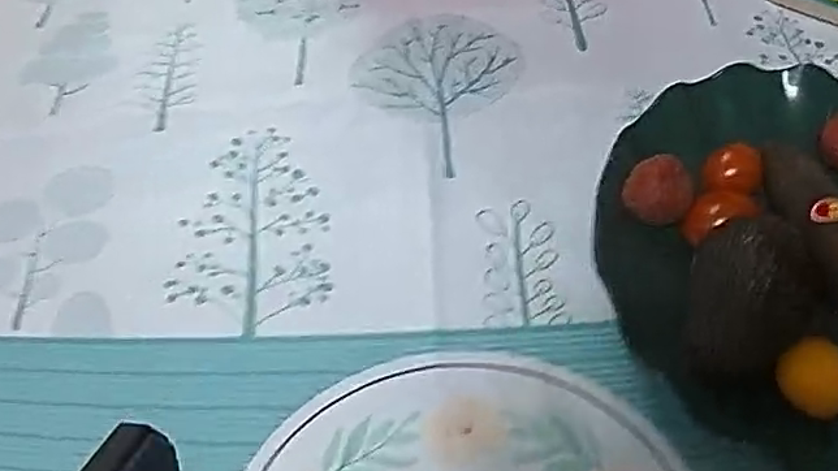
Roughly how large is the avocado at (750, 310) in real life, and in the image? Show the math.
Actual span ≈ 6.6 cm
Opposite edges: (744, 378), (760, 217)
Span in the image = √((760 − 744)² + (378 − 217)²) = 162 px
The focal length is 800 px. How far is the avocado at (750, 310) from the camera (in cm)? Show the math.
Depth = focal length × actual span / span in the image = 800 × 6.6 / 162 = 32.6 cm
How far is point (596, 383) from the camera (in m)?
0.34
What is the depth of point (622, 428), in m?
0.33
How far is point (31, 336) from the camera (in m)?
0.34
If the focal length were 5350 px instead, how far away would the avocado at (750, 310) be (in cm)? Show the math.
Depth = focal length × actual span / span in the image = 5350 × 6.6 / 162 = 218.0 cm
